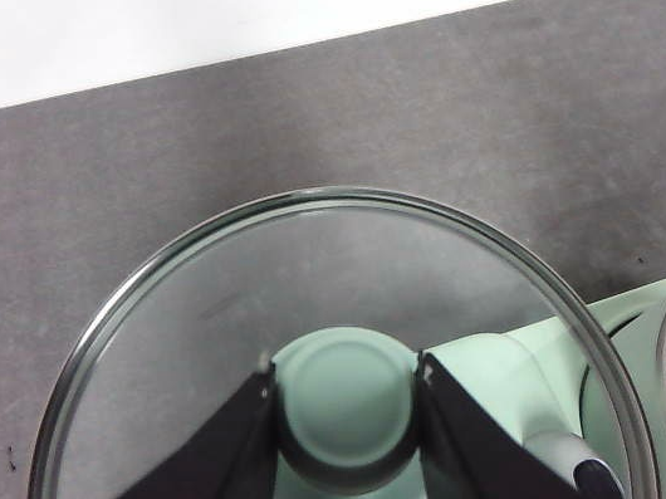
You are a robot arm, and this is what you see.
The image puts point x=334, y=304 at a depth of 420 millimeters.
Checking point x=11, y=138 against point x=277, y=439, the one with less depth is point x=277, y=439.
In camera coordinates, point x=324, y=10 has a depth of 497 millimeters.
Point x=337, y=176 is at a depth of 463 millimeters.
